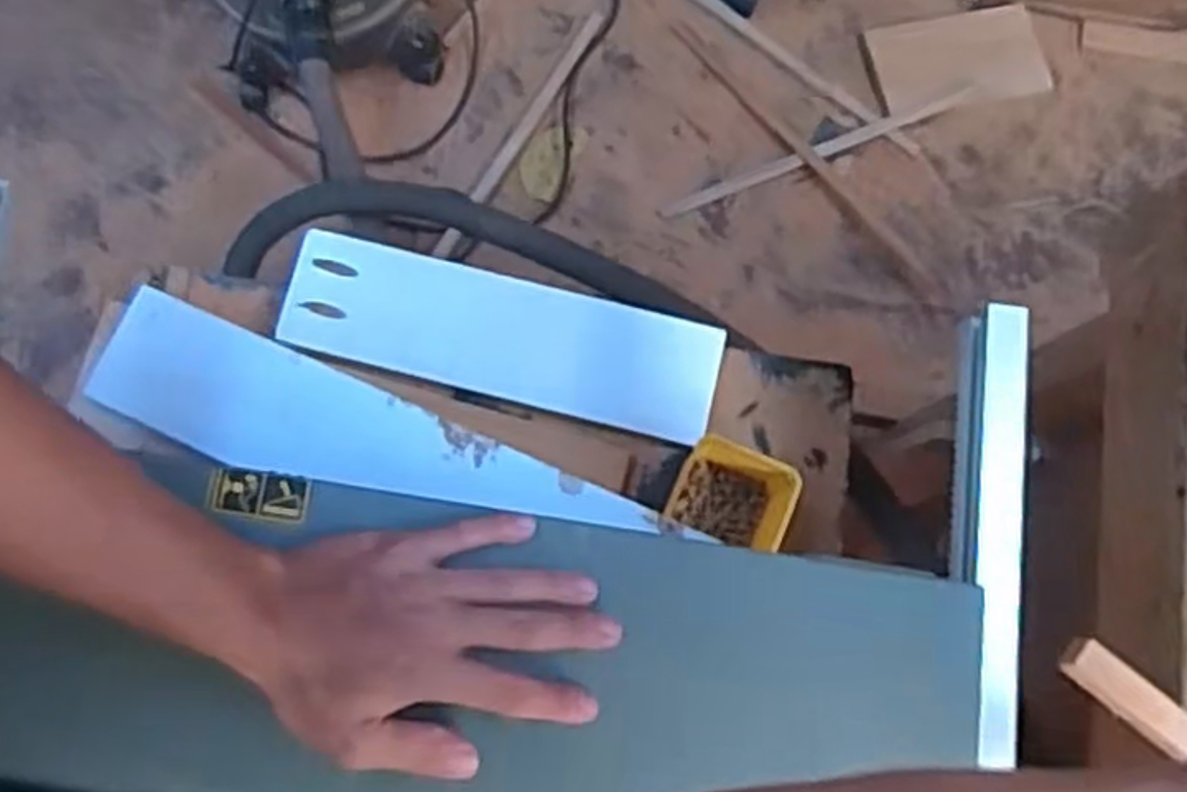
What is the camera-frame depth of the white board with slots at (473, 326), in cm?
87.1
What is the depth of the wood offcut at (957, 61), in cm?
151.1
